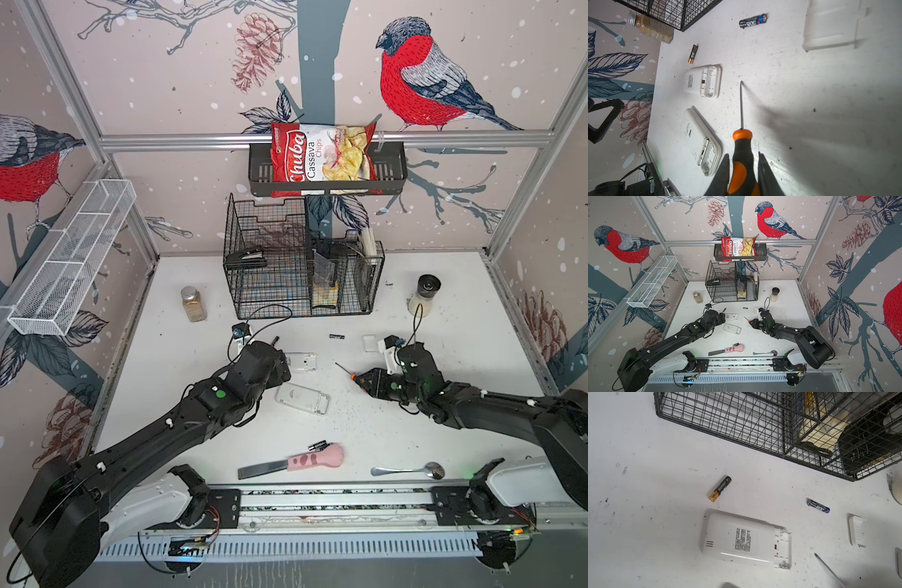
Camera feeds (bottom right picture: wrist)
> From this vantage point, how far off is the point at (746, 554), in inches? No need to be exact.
8 in
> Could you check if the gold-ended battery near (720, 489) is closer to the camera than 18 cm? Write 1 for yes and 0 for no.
0
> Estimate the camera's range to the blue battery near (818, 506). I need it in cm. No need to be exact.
30 cm
